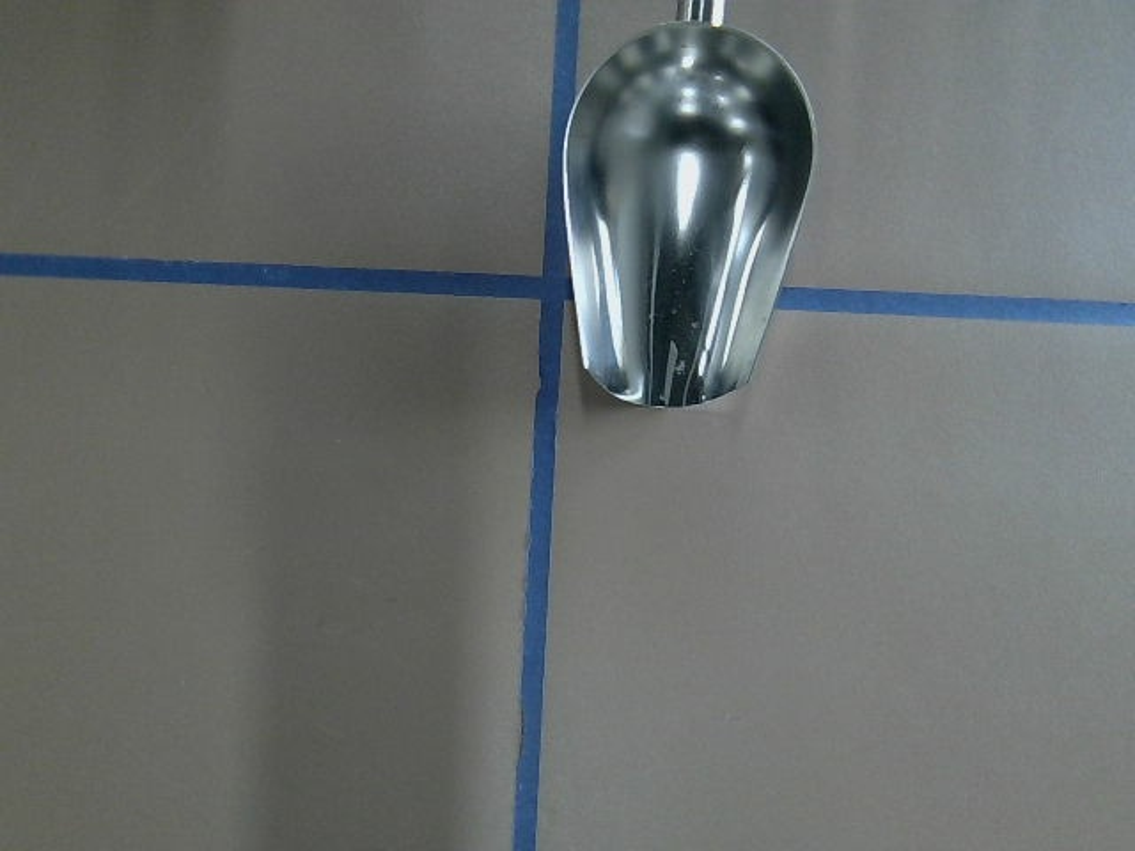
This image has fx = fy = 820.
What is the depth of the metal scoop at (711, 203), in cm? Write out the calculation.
Real span ≈ 9.2 cm
Opposite edges: (566, 203), (802, 203)
Span in pixels = 802 - 566 = 236 px
Depth = focal length · real span / span in pixels = 820 · 9.2 / 236 = 32.0 cm
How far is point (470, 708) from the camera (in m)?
0.354
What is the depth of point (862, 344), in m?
0.355
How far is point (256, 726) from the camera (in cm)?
35.5
